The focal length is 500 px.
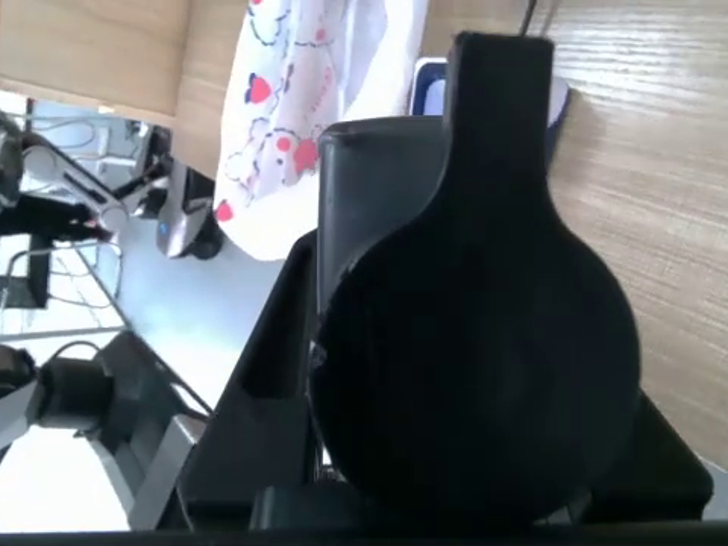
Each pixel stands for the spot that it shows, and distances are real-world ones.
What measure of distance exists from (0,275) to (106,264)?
0.571 m

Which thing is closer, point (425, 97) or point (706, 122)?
point (706, 122)

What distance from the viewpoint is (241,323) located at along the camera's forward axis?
1963 millimetres

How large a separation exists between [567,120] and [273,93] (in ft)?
0.979

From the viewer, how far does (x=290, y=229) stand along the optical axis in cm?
48.2

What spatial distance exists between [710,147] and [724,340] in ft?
0.348

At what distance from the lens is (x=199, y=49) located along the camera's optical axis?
2.421 feet

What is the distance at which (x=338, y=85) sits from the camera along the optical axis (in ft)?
1.689

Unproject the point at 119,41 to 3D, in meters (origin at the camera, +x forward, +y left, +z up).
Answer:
(0.729, 0.368, 0.348)

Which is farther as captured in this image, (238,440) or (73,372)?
(73,372)

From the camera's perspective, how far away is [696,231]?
10.78 inches

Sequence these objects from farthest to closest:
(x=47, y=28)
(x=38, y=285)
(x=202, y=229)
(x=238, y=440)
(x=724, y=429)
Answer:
(x=38, y=285), (x=202, y=229), (x=47, y=28), (x=724, y=429), (x=238, y=440)

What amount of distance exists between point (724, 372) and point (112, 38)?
836 millimetres

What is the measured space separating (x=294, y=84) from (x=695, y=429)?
0.451 m

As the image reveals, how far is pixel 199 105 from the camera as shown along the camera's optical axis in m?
0.727

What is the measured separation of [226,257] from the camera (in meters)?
2.077

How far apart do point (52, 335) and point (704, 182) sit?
309.2 centimetres

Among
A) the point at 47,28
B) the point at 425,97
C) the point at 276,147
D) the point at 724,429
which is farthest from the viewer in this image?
the point at 47,28

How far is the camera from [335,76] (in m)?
0.516

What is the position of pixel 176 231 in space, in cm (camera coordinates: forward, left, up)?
(190.9, 72.8, 16.6)

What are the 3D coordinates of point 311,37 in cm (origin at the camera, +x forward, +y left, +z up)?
(49.8, 5.3, 24.1)

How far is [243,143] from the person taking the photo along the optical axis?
0.504 m

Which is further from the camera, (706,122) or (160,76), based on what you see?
(160,76)
